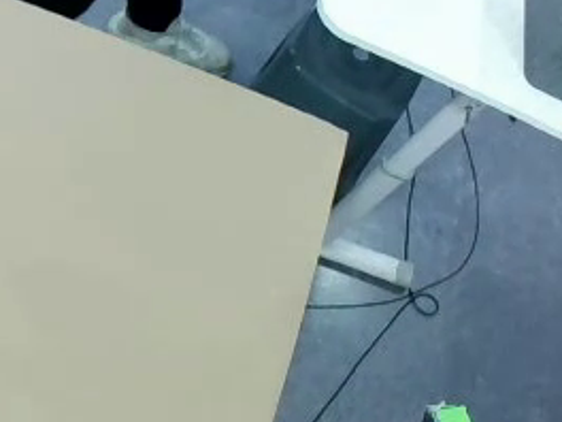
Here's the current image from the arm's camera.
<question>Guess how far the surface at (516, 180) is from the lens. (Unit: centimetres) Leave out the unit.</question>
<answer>206.3</answer>
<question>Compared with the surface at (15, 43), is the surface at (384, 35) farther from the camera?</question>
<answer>yes</answer>
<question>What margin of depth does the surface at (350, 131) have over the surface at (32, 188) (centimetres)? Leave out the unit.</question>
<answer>78.1</answer>
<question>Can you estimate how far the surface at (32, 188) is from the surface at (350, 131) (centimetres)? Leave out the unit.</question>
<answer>88.0</answer>
